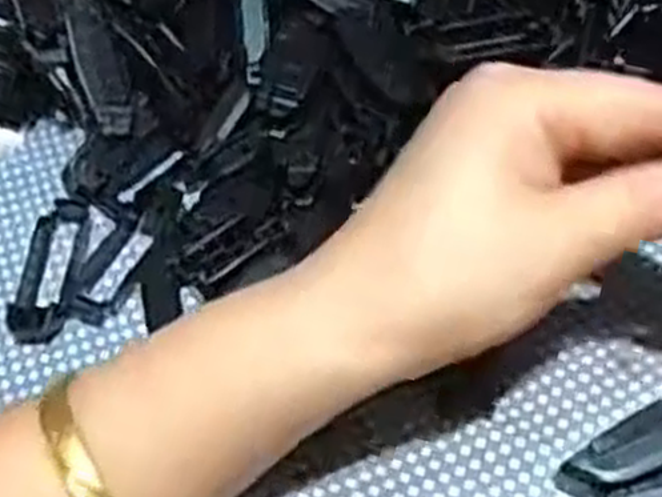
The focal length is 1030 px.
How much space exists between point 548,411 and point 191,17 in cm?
19.3

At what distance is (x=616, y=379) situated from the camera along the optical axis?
0.33 metres

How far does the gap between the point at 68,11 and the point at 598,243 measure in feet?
0.74

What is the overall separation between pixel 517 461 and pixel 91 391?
131mm

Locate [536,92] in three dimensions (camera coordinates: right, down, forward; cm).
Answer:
(5.0, -3.8, 24.7)

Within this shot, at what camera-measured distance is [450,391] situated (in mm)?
331

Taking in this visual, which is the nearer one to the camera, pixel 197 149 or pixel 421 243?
pixel 421 243

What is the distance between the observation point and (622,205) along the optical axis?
0.25 meters

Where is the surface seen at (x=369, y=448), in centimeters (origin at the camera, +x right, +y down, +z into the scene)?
(1.3, 6.2, 32.3)

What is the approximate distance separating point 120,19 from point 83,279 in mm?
97

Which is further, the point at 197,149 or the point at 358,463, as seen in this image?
the point at 197,149

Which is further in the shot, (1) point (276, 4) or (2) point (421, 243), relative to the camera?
(1) point (276, 4)

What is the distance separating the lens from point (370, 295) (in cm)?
24.6

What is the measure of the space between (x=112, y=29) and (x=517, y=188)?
0.20 m

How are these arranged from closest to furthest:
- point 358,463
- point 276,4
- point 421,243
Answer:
point 421,243
point 358,463
point 276,4

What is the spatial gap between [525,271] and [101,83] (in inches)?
7.84

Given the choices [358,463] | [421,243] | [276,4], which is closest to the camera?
[421,243]

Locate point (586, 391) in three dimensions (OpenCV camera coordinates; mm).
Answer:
(82, 46, 323)

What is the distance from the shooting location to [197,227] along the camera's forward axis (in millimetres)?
364

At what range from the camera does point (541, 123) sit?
246 mm

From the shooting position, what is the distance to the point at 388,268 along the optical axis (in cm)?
24.7

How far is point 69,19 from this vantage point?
38.2cm

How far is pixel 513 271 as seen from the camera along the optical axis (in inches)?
9.73
